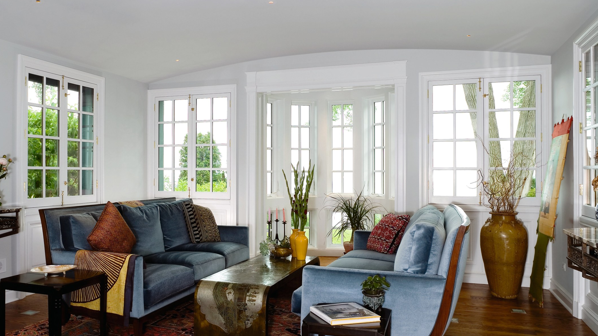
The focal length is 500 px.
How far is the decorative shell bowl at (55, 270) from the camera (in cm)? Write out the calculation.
Edge pixels: (30, 271), (76, 266)
Physical size: about 30.1 cm
Size in the image = sqrt((76 - 30)^2 + (271 - 266)^2) = 46 px
Depth = focal length * physical size / size in the image = 500 * 30.1 / 46 = 327.2 cm
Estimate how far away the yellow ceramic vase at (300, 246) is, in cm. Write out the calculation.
Edge pixels: (299, 230), (297, 259)
Physical size: about 25.2 cm
Size in the image = sqrt((299 - 297)^2 + (259 - 230)^2) = 29 px
Depth = focal length * physical size / size in the image = 500 * 25.2 / 29 = 434.5 cm
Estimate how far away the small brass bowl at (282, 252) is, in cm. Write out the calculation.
Edge pixels: (270, 251), (292, 251)
Physical size: about 19.0 cm
Size in the image = 292 - 270 = 22 px
Depth = focal length * physical size / size in the image = 500 * 19.0 / 22 = 431.8 cm
